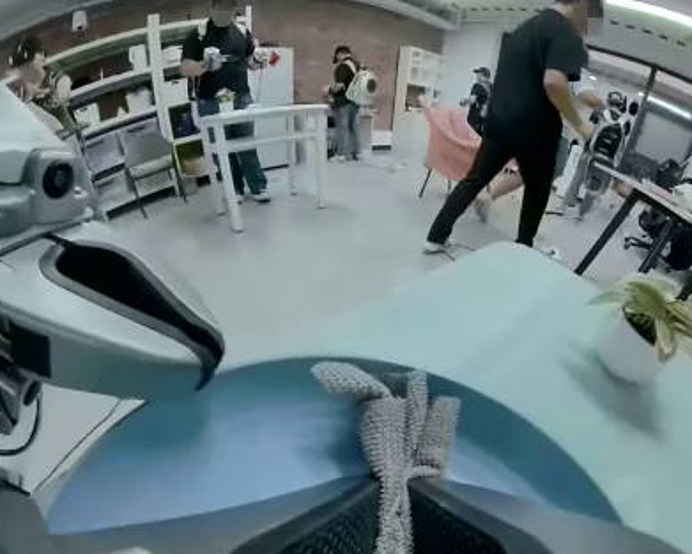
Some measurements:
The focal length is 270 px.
Prompt: Where along the depth axis is the grey knitted cloth, counting from the camera, in centimeters? Just the number.
Response: 9.6

Prompt: Quick one: depth of pixel (305, 225), in centimeters? Just the number.
Response: 204.0

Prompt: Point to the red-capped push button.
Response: Not visible

Prompt: Need to know the nearer one: pixel (475, 275) or pixel (337, 517).
Response: pixel (337, 517)

